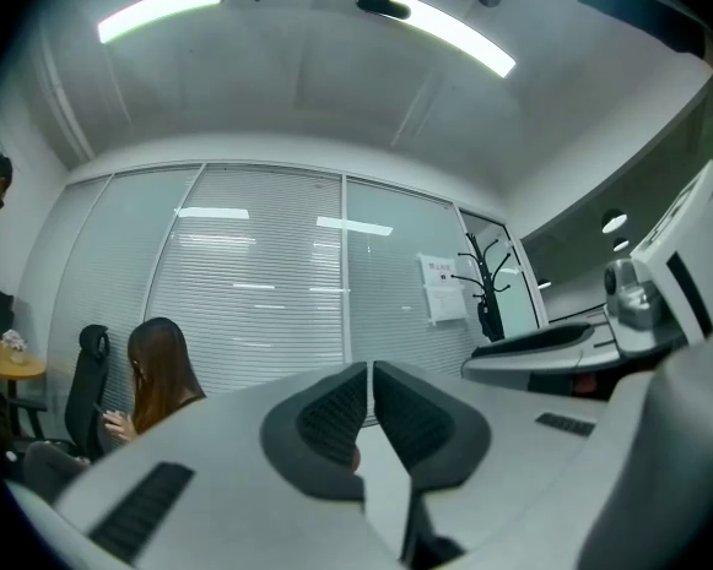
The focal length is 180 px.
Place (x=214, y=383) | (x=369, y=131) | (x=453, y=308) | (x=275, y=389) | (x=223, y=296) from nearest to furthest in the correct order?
(x=275, y=389) → (x=214, y=383) → (x=223, y=296) → (x=453, y=308) → (x=369, y=131)

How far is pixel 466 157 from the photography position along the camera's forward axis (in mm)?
1818

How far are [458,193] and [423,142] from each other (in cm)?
74.5

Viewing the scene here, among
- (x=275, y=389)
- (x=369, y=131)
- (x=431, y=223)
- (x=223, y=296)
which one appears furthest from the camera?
(x=369, y=131)

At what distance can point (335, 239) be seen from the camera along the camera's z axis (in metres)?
1.062

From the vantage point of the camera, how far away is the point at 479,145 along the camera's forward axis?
1.663 metres

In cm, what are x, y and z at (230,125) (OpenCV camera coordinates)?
(-115.8, -139.3, 113.9)

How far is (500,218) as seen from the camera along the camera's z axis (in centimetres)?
173.3

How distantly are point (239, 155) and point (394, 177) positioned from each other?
49.09 inches

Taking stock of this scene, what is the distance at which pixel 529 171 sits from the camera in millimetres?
1537

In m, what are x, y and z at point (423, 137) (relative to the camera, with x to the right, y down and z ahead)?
(0.750, -1.669, 1.653)

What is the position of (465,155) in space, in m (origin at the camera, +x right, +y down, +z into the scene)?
(1.371, -1.641, 1.793)

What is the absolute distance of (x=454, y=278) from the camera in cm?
120.9

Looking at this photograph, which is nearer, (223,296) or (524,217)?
(223,296)

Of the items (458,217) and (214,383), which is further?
(458,217)

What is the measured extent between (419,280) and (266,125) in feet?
6.040

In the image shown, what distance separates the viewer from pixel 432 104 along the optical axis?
1.333 metres

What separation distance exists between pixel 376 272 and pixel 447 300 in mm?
516

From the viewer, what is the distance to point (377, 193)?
1286 millimetres

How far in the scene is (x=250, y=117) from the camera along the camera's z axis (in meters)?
1.225

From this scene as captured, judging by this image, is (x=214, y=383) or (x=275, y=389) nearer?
(x=275, y=389)

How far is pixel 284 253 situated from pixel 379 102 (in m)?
1.861

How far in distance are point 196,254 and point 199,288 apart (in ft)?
0.652
